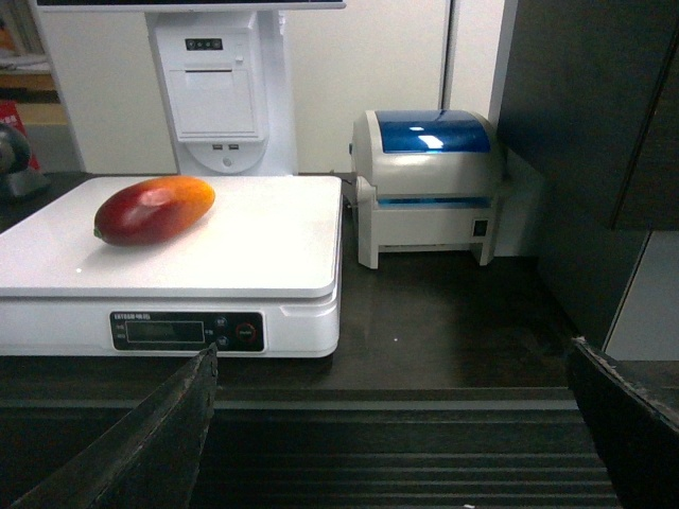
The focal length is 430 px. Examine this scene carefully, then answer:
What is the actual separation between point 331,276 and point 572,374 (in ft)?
0.94

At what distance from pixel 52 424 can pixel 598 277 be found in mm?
514

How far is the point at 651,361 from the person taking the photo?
15.73 inches

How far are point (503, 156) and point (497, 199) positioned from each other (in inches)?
1.98

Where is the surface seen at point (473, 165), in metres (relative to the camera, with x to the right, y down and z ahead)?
(0.144, -0.111, 0.486)

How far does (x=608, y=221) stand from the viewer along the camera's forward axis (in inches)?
11.23

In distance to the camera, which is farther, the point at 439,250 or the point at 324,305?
the point at 439,250

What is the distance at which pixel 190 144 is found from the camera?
634mm

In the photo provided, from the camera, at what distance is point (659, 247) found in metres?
0.32

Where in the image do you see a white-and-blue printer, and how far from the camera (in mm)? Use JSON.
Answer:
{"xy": [427, 186], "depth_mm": 491}

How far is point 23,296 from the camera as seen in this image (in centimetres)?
36.1

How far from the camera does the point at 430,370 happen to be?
0.40 meters

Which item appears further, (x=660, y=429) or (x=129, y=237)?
(x=129, y=237)

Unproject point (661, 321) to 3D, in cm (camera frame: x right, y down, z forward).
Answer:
(27.4, 5.1, 37.1)

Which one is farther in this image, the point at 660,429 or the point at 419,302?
the point at 419,302

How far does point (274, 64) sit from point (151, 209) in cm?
31.8

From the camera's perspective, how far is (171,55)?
0.56 metres

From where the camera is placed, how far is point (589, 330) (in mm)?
422
